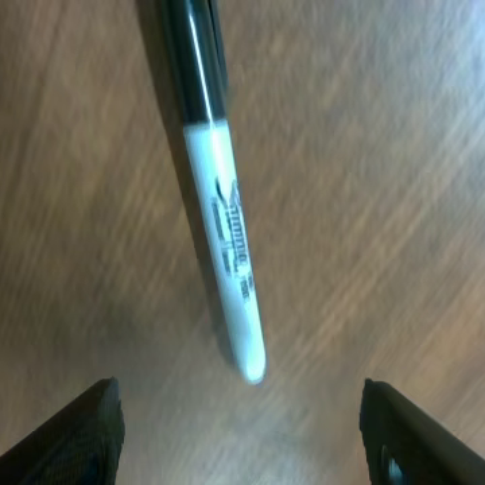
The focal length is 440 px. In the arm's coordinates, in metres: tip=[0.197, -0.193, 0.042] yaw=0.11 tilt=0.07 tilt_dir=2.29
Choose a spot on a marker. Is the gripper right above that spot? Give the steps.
Marker: pixel (191, 31)
Going straight down, the gripper lands at: (249, 299)
Gap right in the picture: about -0.015 m
Gap up in the picture: about 0.076 m
Picture right, in the arm's axes = (cos(yaw), sin(yaw)) = (cos(0.11), sin(0.11)) = (0.994, 0.110)
Picture up, in the arm's axes = (-sin(yaw), cos(yaw)) = (-0.110, 0.994)
Move = gap right * picture right + gap up * picture up = -0.015 * (0.994, 0.110) + 0.076 * (-0.110, 0.994) = (-0.023, 0.074) m
Target = tip + move = (0.197, -0.193) + (-0.023, 0.074) = (0.174, -0.119) m
Distance to move = sqrt((-0.023)^2 + 0.074^2) = 0.077 m
Lined up (within 0.02 m)? 0.077 >= 0.02, so no
